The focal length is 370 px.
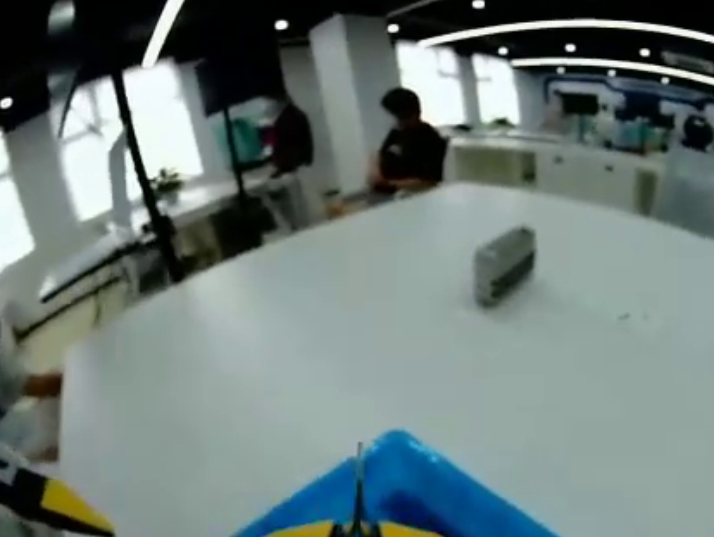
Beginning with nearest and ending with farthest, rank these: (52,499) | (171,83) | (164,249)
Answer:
(52,499), (164,249), (171,83)

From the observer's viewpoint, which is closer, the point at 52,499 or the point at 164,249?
the point at 52,499

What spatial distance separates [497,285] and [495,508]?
293 mm

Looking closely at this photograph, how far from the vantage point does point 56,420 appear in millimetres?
650

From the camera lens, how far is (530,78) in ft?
16.784

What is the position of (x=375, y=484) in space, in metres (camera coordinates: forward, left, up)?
(0.190, -0.011, -0.126)

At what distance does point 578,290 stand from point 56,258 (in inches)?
169.30

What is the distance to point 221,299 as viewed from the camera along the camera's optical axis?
21.87 inches

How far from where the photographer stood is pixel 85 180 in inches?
118.17

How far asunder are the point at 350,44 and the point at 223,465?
4115 mm

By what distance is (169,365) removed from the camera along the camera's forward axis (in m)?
0.399

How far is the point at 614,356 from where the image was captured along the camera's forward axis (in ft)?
0.956

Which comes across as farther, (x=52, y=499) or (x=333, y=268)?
(x=333, y=268)

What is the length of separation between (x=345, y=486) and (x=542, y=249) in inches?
20.37

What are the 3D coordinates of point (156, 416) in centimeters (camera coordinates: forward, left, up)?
(31.2, 20.7, -14.2)

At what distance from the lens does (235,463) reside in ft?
0.813

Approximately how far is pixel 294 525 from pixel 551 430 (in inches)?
7.82

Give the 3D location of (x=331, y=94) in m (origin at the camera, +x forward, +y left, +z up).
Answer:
(3.858, 0.269, 2.008)

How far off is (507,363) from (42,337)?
412.1cm

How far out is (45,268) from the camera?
2.899 m

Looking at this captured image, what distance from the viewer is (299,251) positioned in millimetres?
702

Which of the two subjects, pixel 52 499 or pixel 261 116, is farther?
pixel 261 116

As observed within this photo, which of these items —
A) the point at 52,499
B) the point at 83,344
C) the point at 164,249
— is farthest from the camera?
the point at 164,249
